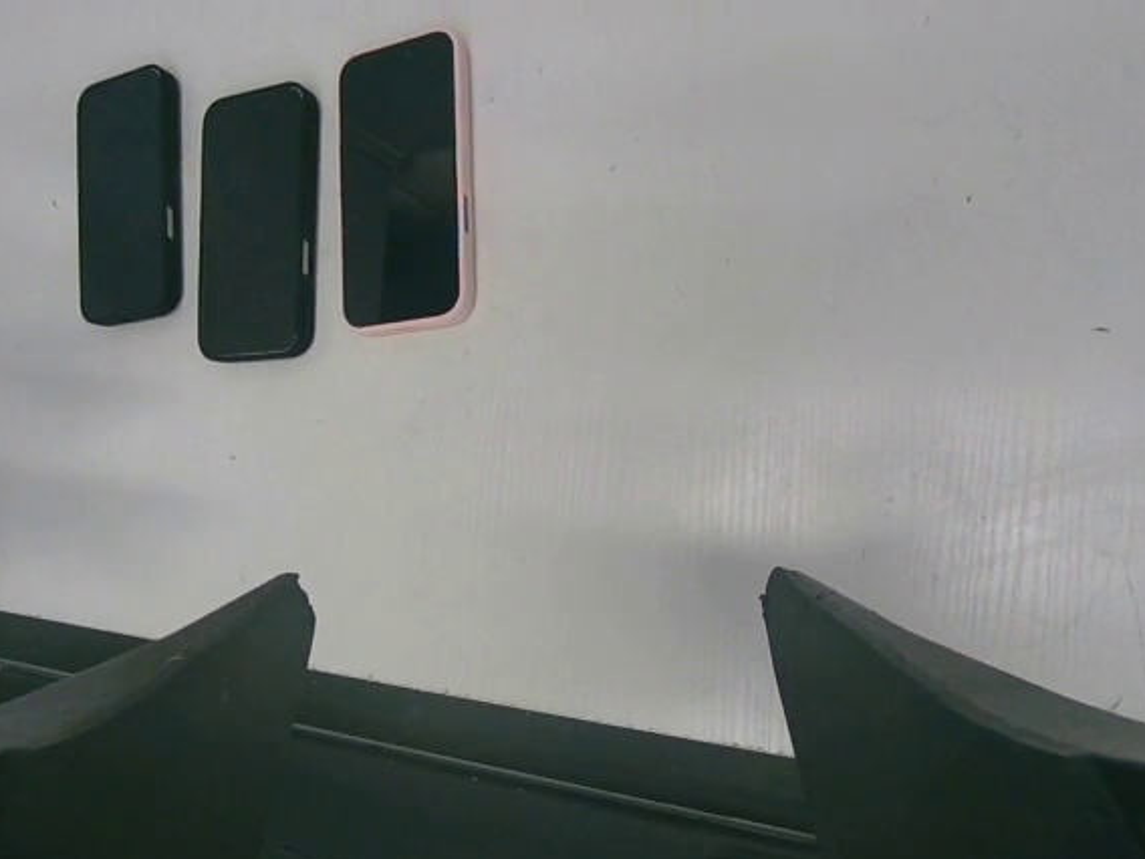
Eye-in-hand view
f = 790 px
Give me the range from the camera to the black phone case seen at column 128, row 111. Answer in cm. ~47.0 centimeters.
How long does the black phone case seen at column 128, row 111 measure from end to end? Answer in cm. ~15.0 centimeters.
